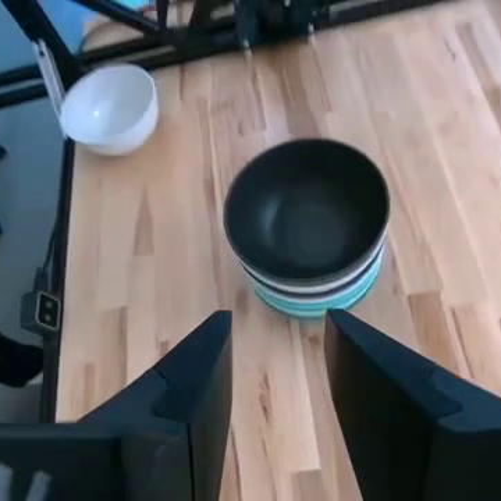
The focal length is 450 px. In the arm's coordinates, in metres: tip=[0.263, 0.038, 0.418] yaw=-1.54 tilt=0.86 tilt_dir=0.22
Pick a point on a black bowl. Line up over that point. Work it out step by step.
Black bowl: pixel (308, 199)
Spot straight below the gripper: (337, 453)
Offset right in the image: about -0.005 m
Offset up in the image: about 0.237 m
Image right, in the arm's axes = (cos(yaw), sin(yaw)) = (cos(-1.54), sin(-1.54)) = (0.031, -1.000)
Image up, in the arm's axes = (-sin(yaw), cos(yaw)) = (1.000, 0.031)
Move = offset right * image right + offset up * image up = -0.005 * (0.031, -1.000) + 0.237 * (1.000, 0.031) = (0.237, 0.012) m
New position = tip + move = (0.263, 0.038) + (0.237, 0.012) = (0.500, 0.050) m
Length of the move = sqrt(0.237^2 + 0.012^2) = 0.237 m
Lined up to begin with (within 0.02 m)? 0.237 >= 0.02, so no
